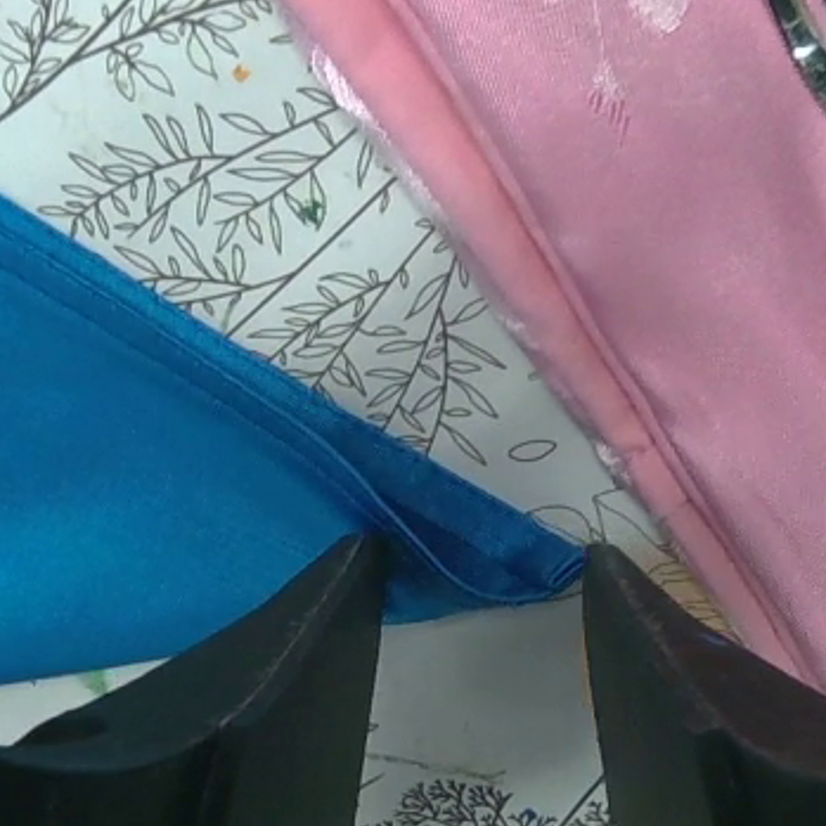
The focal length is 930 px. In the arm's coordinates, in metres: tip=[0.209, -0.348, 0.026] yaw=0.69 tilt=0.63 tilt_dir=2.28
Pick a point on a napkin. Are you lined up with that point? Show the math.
Napkin: at (815, 365)
Spot straight below the gripper: (480, 556)
Error right in the image ≈ 0.049 m
Error up in the image ≈ 0.034 m
Image right, in the arm's axes = (cos(yaw), sin(yaw)) = (cos(0.69), sin(0.69)) = (0.771, 0.637)
Image up, in the arm's axes = (-sin(yaw), cos(yaw)) = (-0.637, 0.771)
Move = error right * image right + error up * image up = 0.049 * (0.771, 0.637) + 0.034 * (-0.637, 0.771) = (0.016, 0.057) m
Target = tip + move = (0.209, -0.348) + (0.016, 0.057) = (0.225, -0.291) m
Length of the move = sqrt(0.016^2 + 0.057^2) = 0.059 m
Lined up (within 0.02 m)? 0.059 >= 0.02, so no
